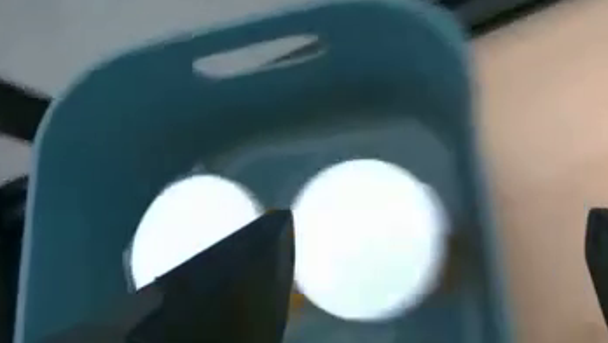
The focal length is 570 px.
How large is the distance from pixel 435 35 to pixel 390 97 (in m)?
0.059

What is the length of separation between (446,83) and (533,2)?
0.073 meters

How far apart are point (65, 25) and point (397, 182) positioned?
5.069 ft

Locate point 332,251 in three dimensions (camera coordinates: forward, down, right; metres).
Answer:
(0.158, 0.022, 0.009)

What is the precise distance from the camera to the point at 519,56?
21.6 cm

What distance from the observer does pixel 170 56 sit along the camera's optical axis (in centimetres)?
19.2

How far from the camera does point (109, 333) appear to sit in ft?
0.220

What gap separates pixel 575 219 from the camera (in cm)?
19.6

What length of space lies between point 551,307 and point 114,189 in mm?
161

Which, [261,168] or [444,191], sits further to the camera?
[261,168]

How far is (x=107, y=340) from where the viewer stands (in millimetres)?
66

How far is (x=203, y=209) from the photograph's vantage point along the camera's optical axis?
6.98 inches

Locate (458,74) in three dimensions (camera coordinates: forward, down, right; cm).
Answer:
(15.8, -2.8, 4.5)

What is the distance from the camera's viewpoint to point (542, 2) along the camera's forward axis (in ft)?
0.708

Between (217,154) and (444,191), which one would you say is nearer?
(444,191)

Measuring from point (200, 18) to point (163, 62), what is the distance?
48.09 inches

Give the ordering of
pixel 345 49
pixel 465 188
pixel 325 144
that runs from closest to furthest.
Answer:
pixel 345 49, pixel 465 188, pixel 325 144

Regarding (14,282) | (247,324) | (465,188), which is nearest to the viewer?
(247,324)

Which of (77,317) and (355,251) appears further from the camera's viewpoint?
(77,317)

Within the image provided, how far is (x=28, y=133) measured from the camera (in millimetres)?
331

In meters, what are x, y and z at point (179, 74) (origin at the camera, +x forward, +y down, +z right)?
(0.200, -0.033, -0.042)

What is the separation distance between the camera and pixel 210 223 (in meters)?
0.175

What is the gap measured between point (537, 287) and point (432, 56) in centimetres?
9.4
